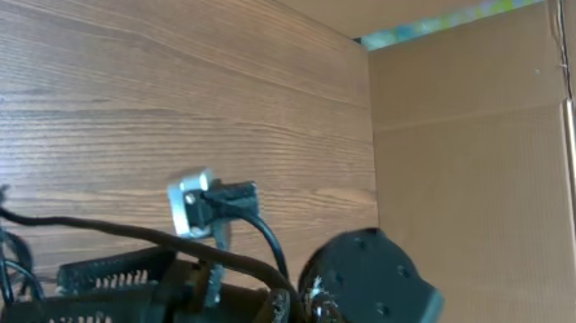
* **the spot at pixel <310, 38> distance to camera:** 92.0 centimetres
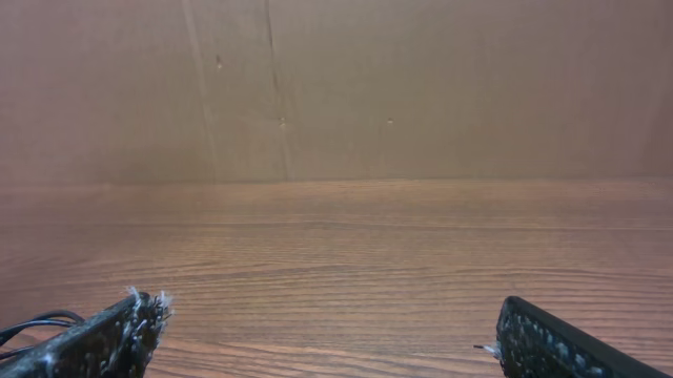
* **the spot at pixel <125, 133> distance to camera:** 66.8 centimetres
